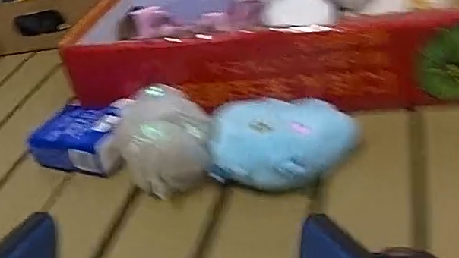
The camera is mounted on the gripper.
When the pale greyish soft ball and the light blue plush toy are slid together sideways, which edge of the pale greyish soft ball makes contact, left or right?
right

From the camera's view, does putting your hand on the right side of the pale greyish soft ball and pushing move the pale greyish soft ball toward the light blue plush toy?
no

